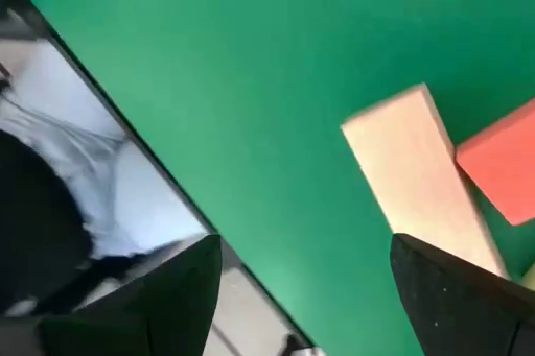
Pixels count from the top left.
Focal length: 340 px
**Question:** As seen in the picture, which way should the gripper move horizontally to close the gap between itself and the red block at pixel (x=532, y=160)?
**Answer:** right

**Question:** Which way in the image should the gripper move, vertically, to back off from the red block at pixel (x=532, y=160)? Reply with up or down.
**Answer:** down

